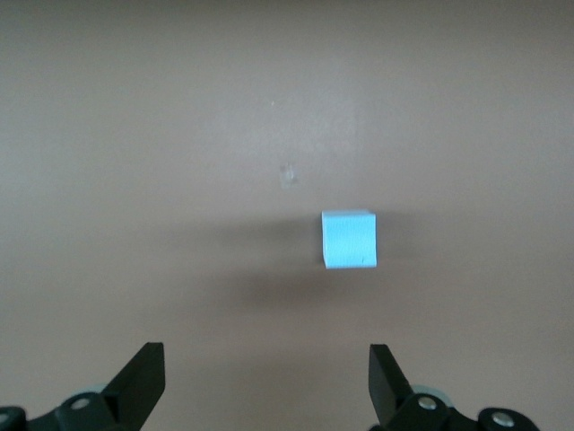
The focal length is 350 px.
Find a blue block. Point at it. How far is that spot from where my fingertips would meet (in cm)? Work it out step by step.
Where the fingertips would meet: pixel (267, 350), depth ≈ 16.4 cm
Blue block: pixel (350, 231), depth ≈ 41.3 cm
Forward = object depth − fingertip depth = 41.3 − 16.4 = 24.9 cm
Right of the fingertips ≈ 8.2 cm
Down from the fingertips ≈ -4.8 cm
Straight-line distance = √(forward² + right² + down²) = √(24.9² + 8.2² + (-4.8)²) = 26.7 cm
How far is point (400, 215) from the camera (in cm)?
46.4
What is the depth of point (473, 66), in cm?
43.4
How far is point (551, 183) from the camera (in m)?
0.453
